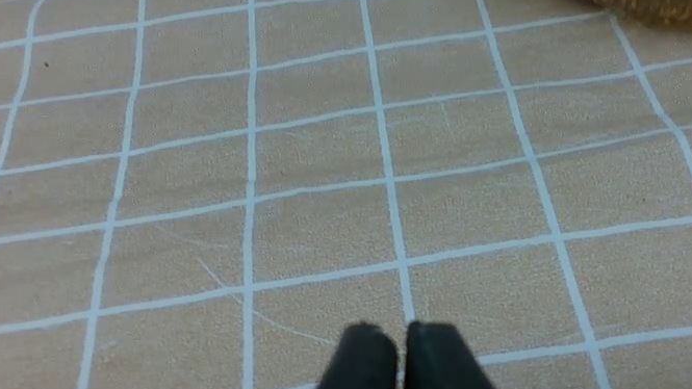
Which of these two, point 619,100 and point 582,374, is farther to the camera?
point 619,100

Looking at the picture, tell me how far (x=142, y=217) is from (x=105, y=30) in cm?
12.3

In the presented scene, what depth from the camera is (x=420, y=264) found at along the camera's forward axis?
29.2 centimetres

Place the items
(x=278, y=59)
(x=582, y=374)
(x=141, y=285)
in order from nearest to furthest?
(x=582, y=374)
(x=141, y=285)
(x=278, y=59)

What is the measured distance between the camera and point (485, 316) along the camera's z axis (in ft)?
0.902

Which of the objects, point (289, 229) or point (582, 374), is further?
point (289, 229)

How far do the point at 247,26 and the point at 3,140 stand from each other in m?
0.109

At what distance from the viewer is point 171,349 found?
0.925 feet

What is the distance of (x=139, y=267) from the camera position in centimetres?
30.8

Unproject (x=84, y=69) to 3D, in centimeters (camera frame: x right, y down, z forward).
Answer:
(-10.8, -5.2, 39.4)

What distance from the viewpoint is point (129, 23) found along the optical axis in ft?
1.359

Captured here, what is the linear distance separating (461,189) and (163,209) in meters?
0.102

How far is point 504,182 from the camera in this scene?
312 mm

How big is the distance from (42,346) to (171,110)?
11.2 cm

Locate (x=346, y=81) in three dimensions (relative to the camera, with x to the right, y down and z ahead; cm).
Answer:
(0.0, -4.4, 36.4)

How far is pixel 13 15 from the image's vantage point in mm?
431

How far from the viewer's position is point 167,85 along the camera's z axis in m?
0.378

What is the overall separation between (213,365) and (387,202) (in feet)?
0.261

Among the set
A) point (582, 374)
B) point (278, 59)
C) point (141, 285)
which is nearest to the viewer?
point (582, 374)

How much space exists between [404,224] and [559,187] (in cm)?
5.2

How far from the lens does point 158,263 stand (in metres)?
0.308

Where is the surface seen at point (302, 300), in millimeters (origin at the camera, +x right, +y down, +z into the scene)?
(-13, 32, 289)

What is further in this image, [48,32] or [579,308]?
[48,32]
